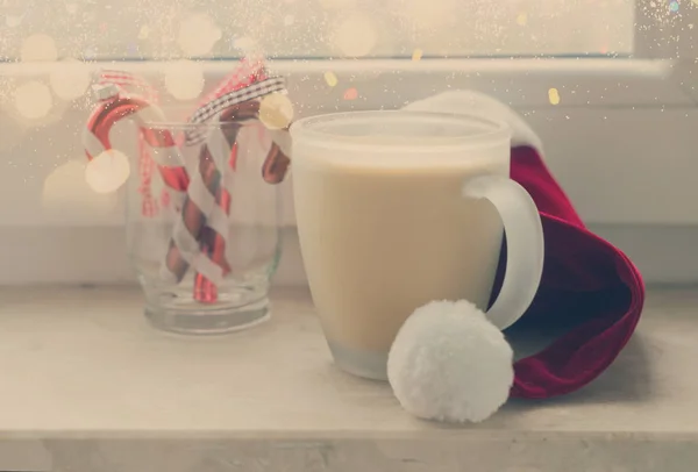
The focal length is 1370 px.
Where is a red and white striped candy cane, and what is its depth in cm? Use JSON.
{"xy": [211, 183], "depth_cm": 69.4}
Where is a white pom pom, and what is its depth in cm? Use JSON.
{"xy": [450, 364], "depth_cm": 56.2}
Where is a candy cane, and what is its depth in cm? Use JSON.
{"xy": [164, 163], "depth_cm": 69.9}
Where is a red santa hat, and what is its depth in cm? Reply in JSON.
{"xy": [558, 295], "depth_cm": 67.9}
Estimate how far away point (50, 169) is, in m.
0.78
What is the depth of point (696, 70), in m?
0.76
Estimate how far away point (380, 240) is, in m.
0.60
